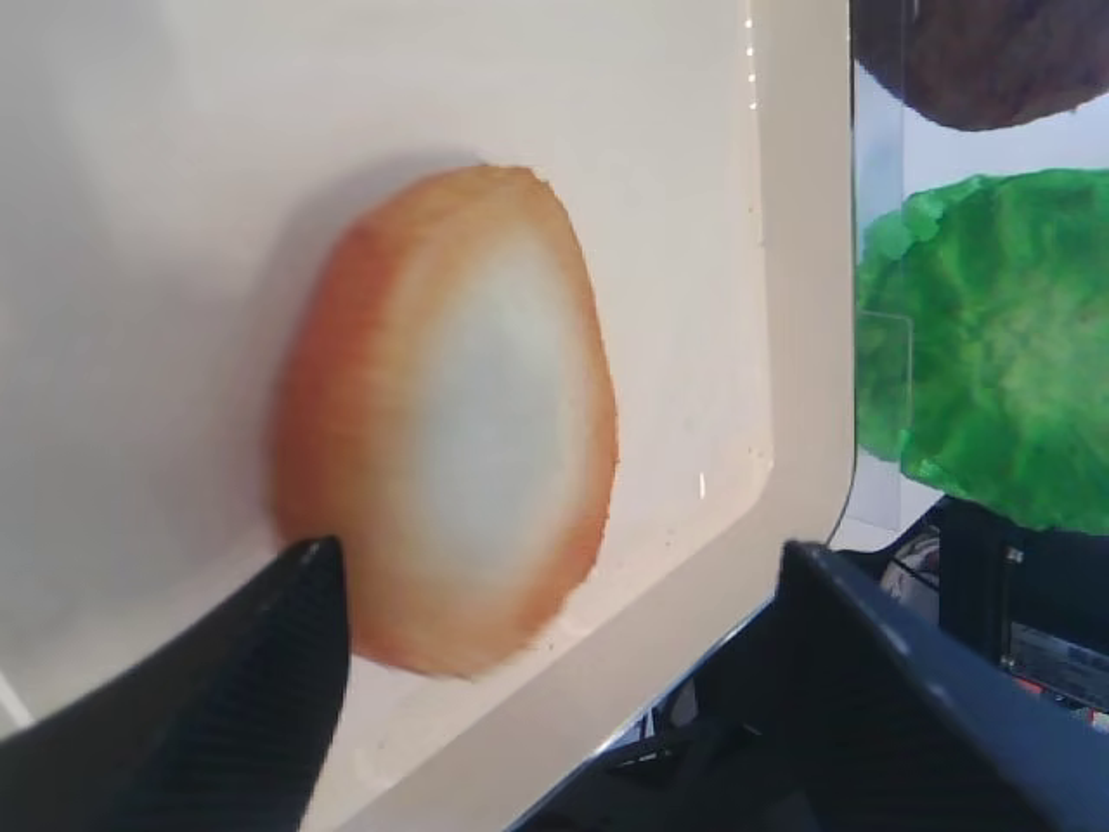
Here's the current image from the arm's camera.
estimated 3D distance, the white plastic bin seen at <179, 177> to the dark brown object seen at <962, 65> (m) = 0.192
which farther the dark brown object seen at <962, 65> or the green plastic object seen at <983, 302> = green plastic object
